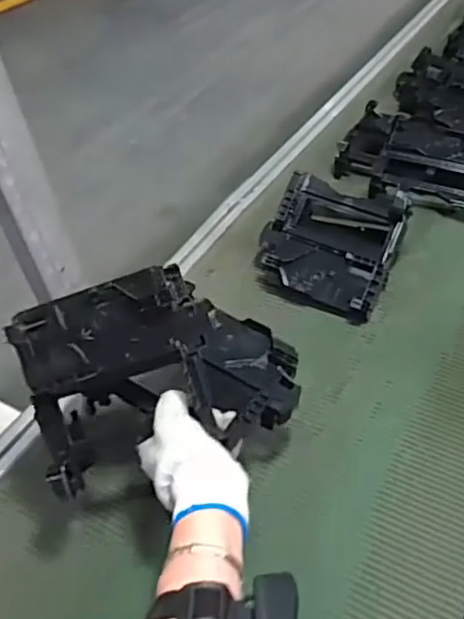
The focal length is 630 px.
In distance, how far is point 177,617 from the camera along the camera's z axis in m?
0.457

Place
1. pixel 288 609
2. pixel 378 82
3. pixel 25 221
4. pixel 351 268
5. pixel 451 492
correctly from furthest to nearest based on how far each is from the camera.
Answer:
pixel 378 82
pixel 351 268
pixel 25 221
pixel 451 492
pixel 288 609

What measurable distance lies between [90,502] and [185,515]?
0.734ft

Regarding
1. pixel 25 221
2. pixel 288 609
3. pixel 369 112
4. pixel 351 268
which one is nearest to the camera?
pixel 288 609

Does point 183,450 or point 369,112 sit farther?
point 369,112

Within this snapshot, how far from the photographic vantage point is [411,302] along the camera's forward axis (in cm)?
82.2

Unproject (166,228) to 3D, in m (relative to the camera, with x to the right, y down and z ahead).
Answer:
(-0.205, -0.280, 2.123)

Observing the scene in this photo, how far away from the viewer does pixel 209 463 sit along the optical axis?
55.5 cm

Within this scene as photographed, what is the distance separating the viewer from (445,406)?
0.706 m

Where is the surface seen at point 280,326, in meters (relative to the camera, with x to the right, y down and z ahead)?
(0.065, 0.017, 0.796)

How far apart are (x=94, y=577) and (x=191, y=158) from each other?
207.0 centimetres

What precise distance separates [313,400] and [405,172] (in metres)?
0.413

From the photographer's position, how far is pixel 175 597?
46.7 cm

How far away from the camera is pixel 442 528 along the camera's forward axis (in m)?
0.626

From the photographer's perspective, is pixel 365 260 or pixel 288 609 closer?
pixel 288 609

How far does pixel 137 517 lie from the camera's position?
0.691 metres

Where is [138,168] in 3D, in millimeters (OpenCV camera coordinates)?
(-361, -581, 2551)

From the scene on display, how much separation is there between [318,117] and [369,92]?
0.423 ft

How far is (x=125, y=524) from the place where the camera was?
68.9cm

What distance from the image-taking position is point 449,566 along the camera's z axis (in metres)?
0.601

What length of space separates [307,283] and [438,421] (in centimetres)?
24.6

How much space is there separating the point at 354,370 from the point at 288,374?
116 millimetres

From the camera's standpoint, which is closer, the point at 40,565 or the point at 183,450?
the point at 183,450
